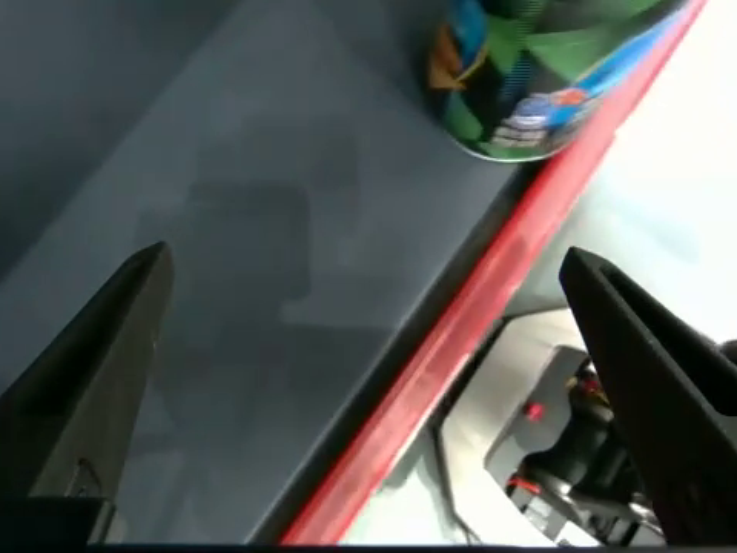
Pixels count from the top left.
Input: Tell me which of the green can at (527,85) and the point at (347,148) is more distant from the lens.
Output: Between the green can at (527,85) and the point at (347,148), the one lying at greater depth is the point at (347,148).
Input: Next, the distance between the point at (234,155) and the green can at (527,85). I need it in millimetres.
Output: The segment joining the point at (234,155) and the green can at (527,85) has a length of 113 mm.
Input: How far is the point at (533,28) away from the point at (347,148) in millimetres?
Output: The point at (347,148) lies at a distance from the point at (533,28) of about 83 mm.
